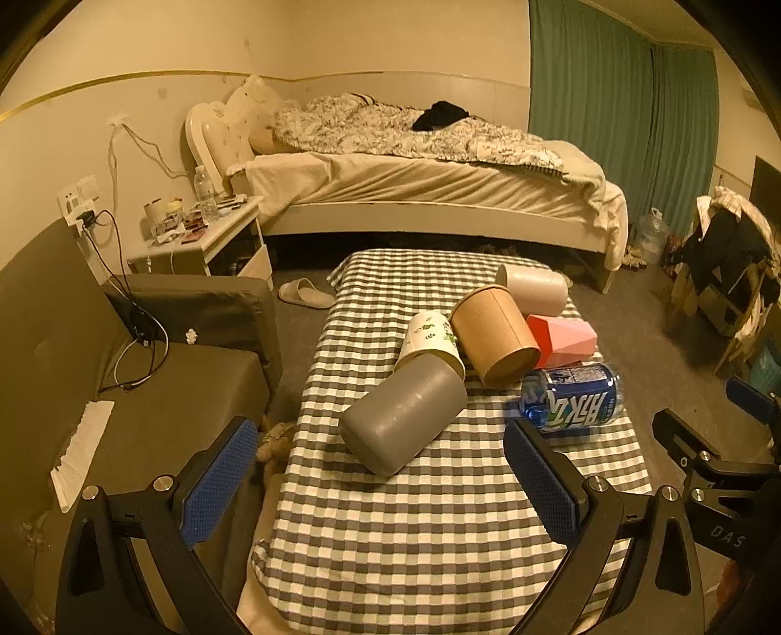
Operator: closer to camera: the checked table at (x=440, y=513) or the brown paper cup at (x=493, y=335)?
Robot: the checked table
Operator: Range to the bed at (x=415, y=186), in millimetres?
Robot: ~1133 millimetres
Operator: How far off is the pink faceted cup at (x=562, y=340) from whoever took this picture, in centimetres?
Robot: ~29.6 centimetres
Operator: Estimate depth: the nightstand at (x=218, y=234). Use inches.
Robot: ~32.5 inches
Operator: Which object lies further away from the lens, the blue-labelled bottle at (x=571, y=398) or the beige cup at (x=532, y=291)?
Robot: the beige cup
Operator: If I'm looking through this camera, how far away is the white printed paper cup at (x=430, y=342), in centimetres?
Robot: ~28.2 centimetres
